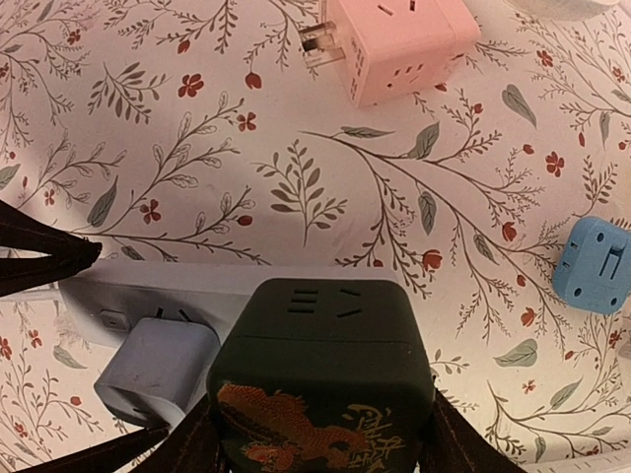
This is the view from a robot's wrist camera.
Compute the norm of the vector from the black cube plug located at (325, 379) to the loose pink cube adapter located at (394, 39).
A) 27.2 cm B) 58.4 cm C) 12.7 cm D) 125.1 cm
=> C
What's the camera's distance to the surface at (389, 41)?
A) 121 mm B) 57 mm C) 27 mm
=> A
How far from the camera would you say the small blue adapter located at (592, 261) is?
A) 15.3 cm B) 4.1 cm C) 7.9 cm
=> A
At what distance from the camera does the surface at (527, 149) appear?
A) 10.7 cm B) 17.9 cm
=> B
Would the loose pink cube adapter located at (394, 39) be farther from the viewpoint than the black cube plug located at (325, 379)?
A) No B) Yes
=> B
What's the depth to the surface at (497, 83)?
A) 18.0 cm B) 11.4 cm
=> A
